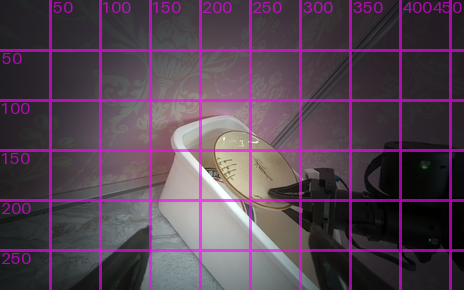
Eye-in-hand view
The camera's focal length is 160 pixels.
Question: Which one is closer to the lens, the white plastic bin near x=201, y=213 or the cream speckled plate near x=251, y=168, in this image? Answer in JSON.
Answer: {"estimate": "white plastic bin"}

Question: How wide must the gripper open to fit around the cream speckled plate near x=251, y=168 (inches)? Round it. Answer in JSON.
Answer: {"estimate_in": 7}

